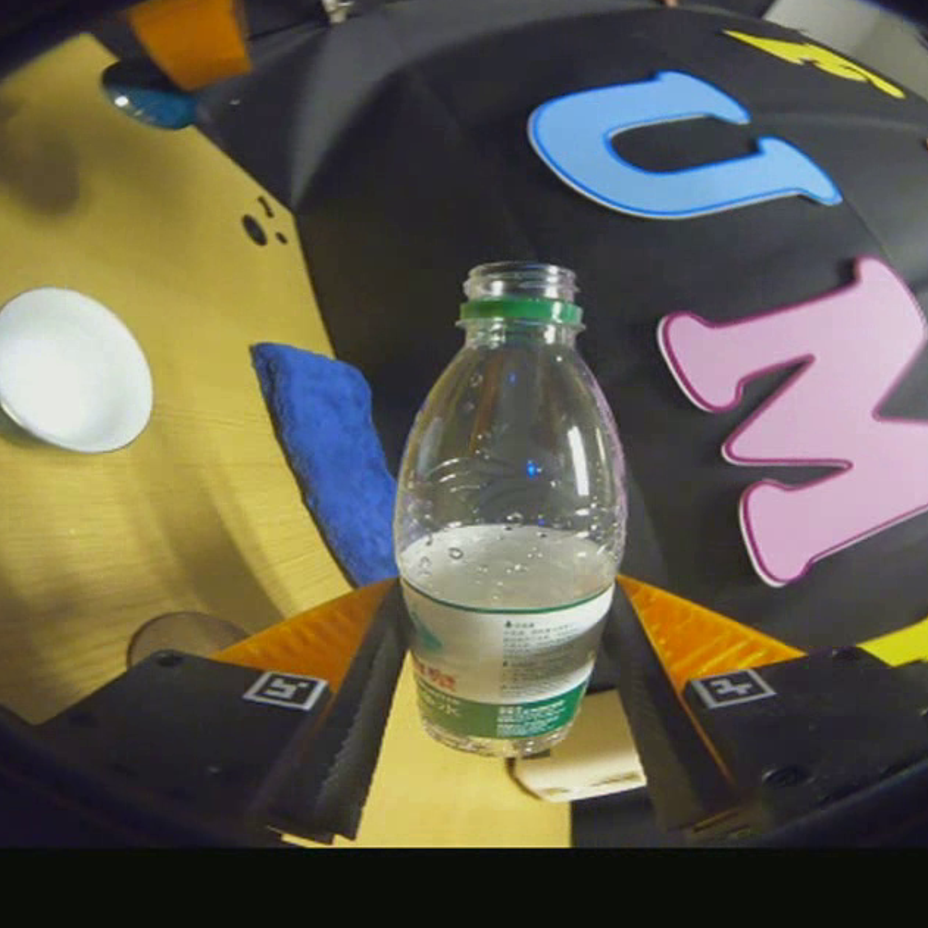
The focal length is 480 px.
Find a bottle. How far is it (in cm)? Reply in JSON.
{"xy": [512, 474], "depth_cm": 10.9}
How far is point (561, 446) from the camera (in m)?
0.110
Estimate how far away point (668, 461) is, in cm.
50.7
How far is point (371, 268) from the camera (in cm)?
63.1
